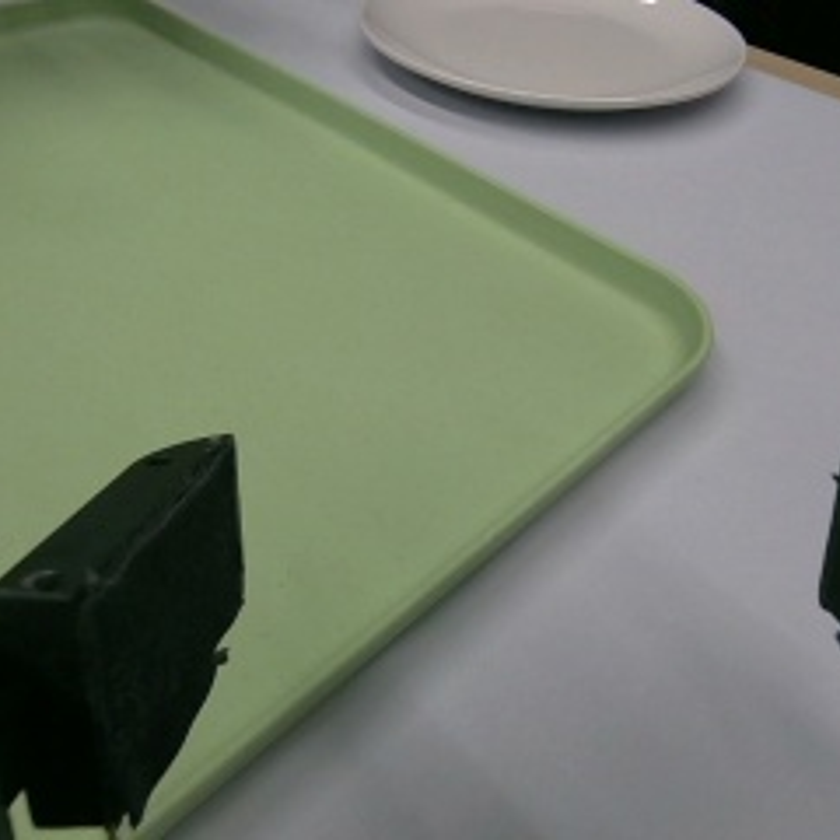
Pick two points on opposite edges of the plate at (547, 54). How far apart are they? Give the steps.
Actual size ~ 18.1 cm
Opposite edges: (390, 56), (743, 56)
Apparent size = 743 - 390 = 353 px
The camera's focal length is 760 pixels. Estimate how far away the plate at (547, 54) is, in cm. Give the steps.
Depth = focal length * actual size / apparent size = 760 * 18.1 / 353 = 39.0 cm
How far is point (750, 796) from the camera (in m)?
0.15
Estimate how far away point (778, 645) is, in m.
0.17
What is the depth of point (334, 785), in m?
0.15
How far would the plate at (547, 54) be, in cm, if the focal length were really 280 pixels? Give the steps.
Depth = focal length * actual size / apparent size = 280 * 18.1 / 353 = 14.4 cm
